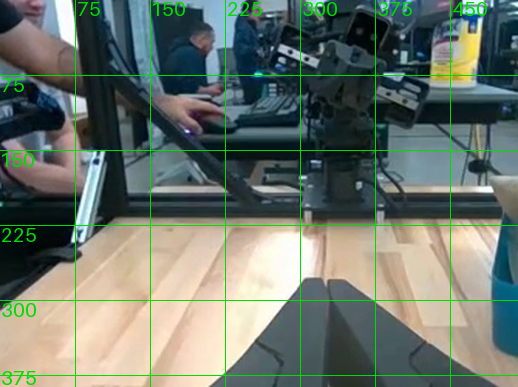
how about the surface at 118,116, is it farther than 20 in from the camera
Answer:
Yes.
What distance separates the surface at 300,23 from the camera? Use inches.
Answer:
24 in.
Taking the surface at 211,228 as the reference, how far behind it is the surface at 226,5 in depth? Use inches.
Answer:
168 in.
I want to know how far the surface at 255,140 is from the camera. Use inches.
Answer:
45 in.
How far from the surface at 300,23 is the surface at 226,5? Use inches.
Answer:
186 in.
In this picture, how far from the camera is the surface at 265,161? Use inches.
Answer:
45 in.
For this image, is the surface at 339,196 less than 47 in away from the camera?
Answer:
Yes.
